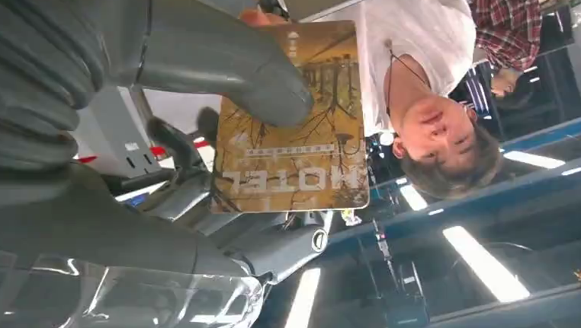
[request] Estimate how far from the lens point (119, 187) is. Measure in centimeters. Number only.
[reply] 115.7
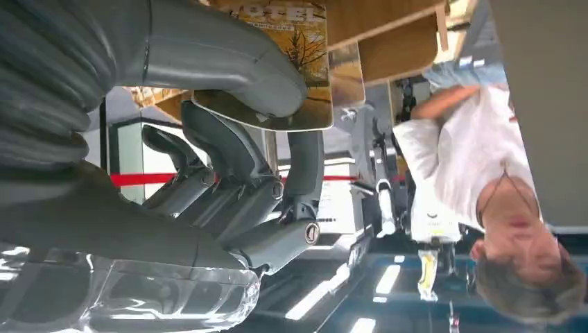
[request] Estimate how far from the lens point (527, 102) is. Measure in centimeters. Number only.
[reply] 23.2
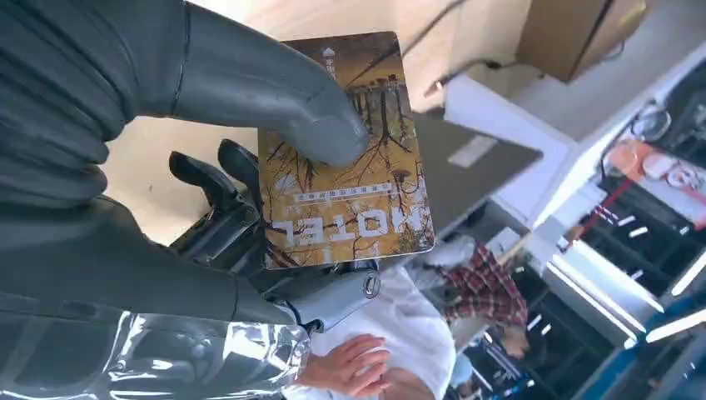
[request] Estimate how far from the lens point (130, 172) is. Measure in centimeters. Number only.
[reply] 37.2
